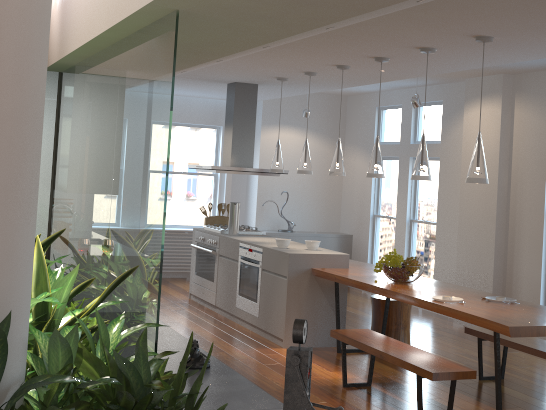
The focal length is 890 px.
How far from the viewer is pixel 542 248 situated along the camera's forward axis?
8.64m

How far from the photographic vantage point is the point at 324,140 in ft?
41.6

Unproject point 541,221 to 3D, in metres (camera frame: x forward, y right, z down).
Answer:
(8.66, 2.65, 0.16)

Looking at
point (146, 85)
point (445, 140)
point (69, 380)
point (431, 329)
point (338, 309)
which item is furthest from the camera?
point (445, 140)

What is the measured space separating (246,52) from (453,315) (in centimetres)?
230

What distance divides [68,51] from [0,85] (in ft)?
10.3

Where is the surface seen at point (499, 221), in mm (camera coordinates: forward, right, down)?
(9168, 2362, 173)

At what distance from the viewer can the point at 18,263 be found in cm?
324

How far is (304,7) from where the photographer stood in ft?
12.8

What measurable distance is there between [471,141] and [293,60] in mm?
2804

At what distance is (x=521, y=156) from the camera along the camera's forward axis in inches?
354

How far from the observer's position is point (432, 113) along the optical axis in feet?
35.3

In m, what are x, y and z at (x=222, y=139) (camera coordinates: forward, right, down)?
(12.68, -0.72, -0.94)

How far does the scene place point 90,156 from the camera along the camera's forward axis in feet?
19.7

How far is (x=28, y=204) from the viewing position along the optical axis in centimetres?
325

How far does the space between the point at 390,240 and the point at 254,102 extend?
288cm

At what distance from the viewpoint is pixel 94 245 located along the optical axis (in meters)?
5.69

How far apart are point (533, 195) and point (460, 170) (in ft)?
4.42

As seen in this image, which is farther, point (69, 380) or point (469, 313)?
point (469, 313)

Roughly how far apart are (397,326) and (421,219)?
3191mm

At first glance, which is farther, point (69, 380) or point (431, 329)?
point (431, 329)

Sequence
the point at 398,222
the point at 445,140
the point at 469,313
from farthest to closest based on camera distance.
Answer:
the point at 398,222 > the point at 445,140 > the point at 469,313

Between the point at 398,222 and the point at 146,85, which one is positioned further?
the point at 398,222
